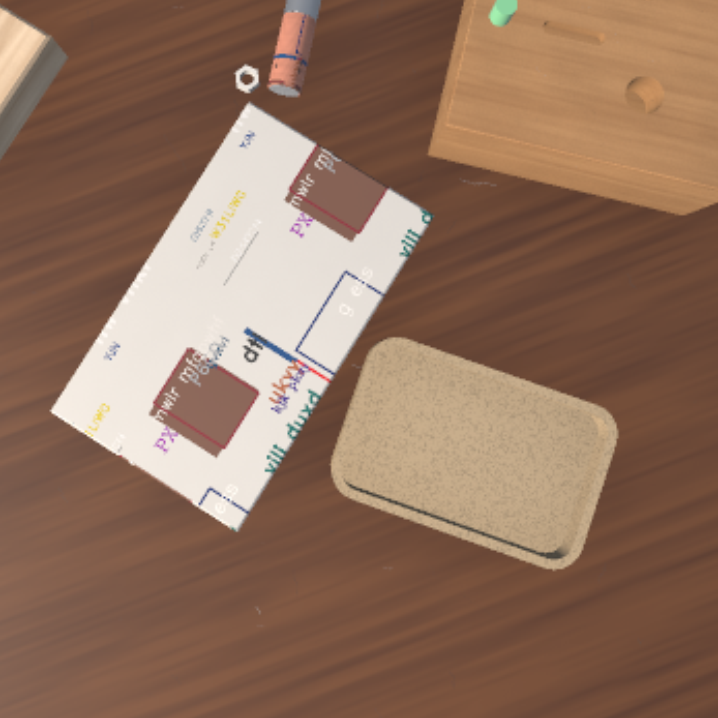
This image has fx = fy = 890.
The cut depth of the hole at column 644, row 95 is 0.7 in.
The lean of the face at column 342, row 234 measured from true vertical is 90 degrees.
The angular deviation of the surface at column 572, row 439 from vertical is 90 degrees.
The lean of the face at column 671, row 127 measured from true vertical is 90 degrees.
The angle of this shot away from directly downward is 3 degrees.
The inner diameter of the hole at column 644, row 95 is 0.6 in.
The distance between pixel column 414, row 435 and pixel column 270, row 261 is 4.0 in.
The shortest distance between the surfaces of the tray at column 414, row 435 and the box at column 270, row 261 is 0.3 in.
